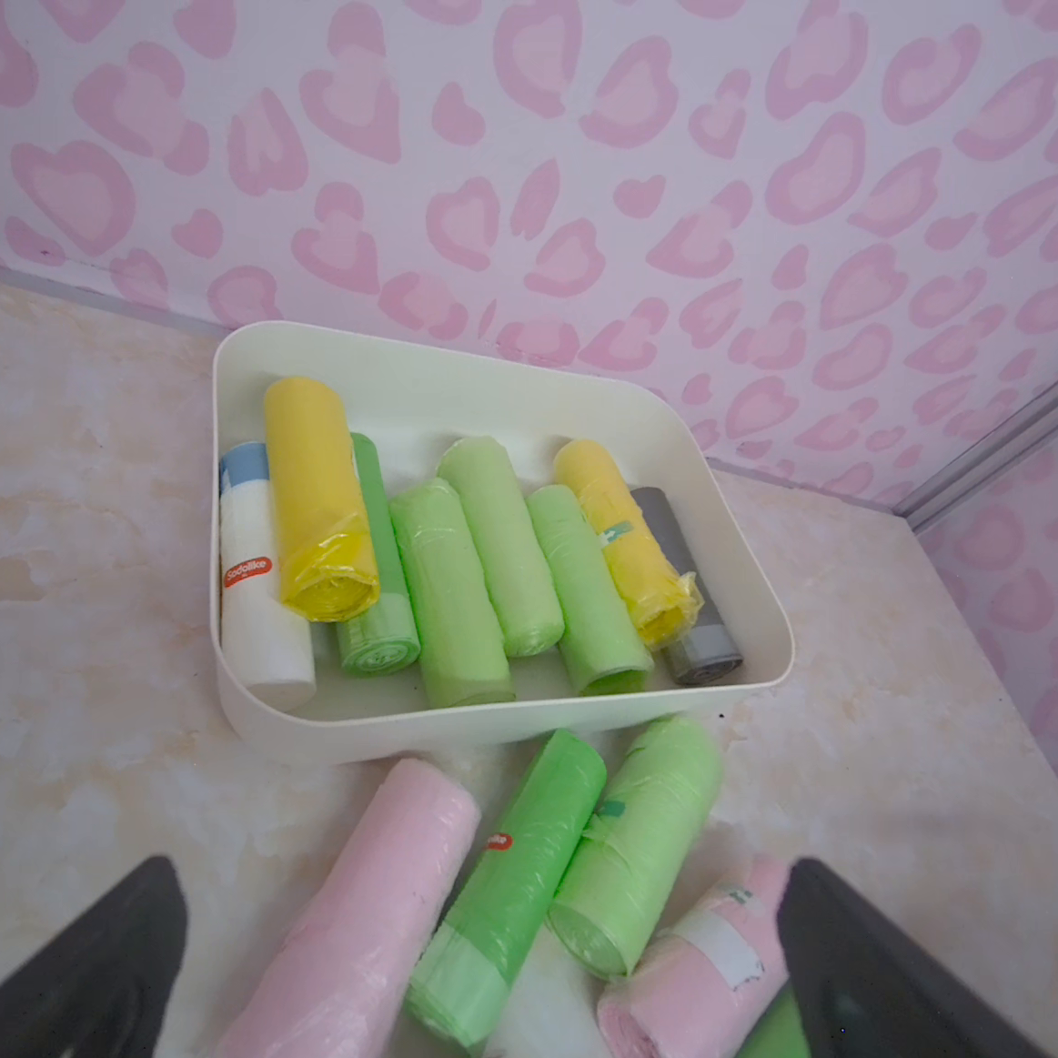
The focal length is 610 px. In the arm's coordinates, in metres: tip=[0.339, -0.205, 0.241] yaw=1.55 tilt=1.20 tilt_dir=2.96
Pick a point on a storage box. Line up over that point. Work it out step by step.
Storage box: pixel (478, 731)
Going straight down, the gripper lands at: (290, 1005)
Gap right in the picture ≈ 0.074 m
Gap up in the picture ≈ 0.112 m
Picture right, in the arm's axes = (cos(yaw), sin(yaw)) = (cos(1.55), sin(1.55)) = (0.021, 1.000)
Picture up, in the arm's axes = (-sin(yaw), cos(yaw)) = (-1.000, 0.021)
Move = gap right · picture right + gap up · picture up = 0.074 · (0.021, 1.000) + 0.112 · (-1.000, 0.021) = (-0.110, 0.076) m
Target = tip + move = (0.339, -0.205) + (-0.110, 0.076) = (0.229, -0.129) m
Length of the move = √((-0.110)² + 0.076²) = 0.134 m
Lined up before moving (within 0.02 m)? 0.134 ≥ 0.02, so no
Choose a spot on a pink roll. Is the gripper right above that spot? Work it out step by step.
Pink roll: pixel (343, 935)
Going straight down, the gripper lands at: (290, 1005)
Gap right in the picture ≈ 0.017 m
Gap up in the picture ≈ 0.022 m
Picture right, in the arm's axes = (cos(yaw), sin(yaw)) = (cos(1.55), sin(1.55)) = (0.021, 1.000)
Picture up, in the arm's axes = (-sin(yaw), cos(yaw)) = (-1.000, 0.021)
Move = gap right · picture right + gap up · picture up = 0.017 · (0.021, 1.000) + 0.022 · (-1.000, 0.021) = (-0.022, 0.017) m
Target = tip + move = (0.339, -0.205) + (-0.022, 0.017) = (0.317, -0.188) m
Length of the move = √((-0.022)² + 0.017²) = 0.028 m
Lined up (within 0.02 m)? 0.028 ≥ 0.02, so no
